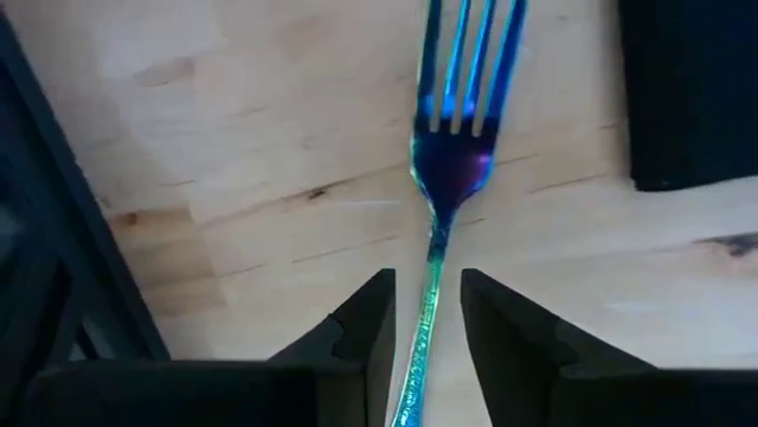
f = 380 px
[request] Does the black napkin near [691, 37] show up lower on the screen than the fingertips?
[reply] no
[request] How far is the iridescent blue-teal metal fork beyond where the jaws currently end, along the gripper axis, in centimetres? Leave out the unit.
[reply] 1.2
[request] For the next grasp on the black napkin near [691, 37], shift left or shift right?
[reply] right
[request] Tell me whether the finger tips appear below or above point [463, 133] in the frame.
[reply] below
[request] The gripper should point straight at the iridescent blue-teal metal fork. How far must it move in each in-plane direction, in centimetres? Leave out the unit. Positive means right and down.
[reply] 1.0, -3.5
